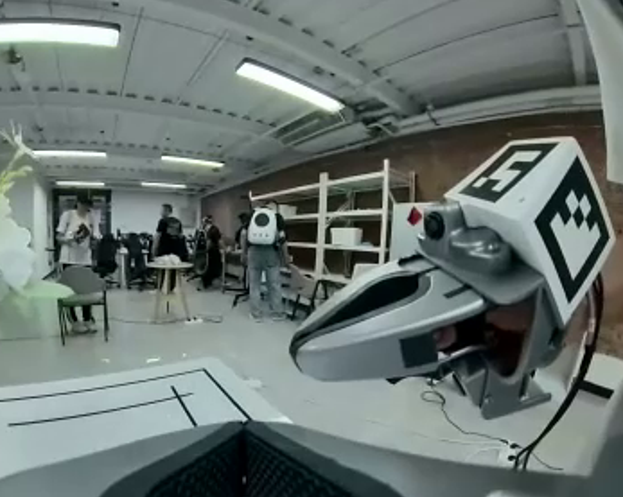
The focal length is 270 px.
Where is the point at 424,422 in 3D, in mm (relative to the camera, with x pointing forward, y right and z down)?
(1558, 798, 1094)

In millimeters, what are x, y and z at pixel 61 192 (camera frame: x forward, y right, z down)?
(4049, -4970, -1367)

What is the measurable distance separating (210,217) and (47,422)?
17.672 ft

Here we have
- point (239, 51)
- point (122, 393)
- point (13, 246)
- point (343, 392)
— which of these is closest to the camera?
point (13, 246)

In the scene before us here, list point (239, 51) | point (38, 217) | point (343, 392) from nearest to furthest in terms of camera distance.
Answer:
1. point (343, 392)
2. point (239, 51)
3. point (38, 217)

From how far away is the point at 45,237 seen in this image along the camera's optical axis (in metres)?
3.938

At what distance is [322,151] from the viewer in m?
4.873

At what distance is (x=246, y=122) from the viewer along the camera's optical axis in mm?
4097

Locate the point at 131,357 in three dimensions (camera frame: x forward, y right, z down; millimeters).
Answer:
(1923, -1582, 973)

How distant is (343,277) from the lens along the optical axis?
375.0 cm

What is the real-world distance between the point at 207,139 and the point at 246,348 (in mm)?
3887

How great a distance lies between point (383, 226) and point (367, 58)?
1820mm

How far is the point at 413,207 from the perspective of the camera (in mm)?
2976

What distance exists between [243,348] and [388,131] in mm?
3300

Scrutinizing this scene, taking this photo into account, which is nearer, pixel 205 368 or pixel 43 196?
pixel 205 368

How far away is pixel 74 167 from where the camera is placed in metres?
4.033

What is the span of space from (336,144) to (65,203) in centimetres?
543.8

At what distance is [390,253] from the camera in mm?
3154

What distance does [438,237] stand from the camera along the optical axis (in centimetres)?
17.2

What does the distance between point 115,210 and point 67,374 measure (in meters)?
4.236

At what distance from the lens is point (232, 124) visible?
3934 mm

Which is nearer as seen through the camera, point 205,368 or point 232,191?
point 205,368

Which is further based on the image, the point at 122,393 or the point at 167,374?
the point at 167,374
